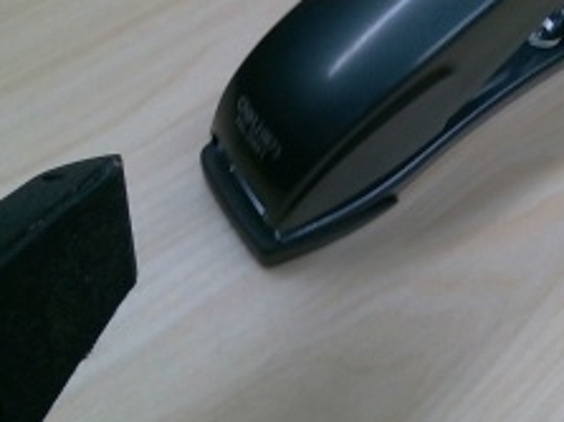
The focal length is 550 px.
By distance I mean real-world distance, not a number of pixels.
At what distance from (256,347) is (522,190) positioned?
0.106 m

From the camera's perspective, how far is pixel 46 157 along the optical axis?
20.9cm

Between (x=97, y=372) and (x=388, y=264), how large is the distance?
0.096 metres

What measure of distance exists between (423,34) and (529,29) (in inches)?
1.74

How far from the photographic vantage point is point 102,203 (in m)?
0.087

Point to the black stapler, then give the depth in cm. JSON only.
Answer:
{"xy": [436, 34], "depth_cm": 12.5}

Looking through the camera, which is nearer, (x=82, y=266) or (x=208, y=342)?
(x=82, y=266)

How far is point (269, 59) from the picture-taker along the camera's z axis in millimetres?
142

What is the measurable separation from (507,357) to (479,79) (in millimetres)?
88

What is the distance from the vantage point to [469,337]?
172 mm

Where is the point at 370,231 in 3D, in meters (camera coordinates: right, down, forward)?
(0.031, 0.007, 0.188)

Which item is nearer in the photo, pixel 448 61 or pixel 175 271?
pixel 448 61

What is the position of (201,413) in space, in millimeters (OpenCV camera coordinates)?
(-23, 60, 174)

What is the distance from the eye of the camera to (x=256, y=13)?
0.736 ft

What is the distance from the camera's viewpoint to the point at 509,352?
0.169 meters

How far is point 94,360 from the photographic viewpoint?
182mm

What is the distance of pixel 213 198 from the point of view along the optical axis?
19.7 centimetres

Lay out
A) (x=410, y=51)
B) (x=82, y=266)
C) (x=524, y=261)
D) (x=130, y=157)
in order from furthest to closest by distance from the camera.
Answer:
1. (x=130, y=157)
2. (x=524, y=261)
3. (x=410, y=51)
4. (x=82, y=266)
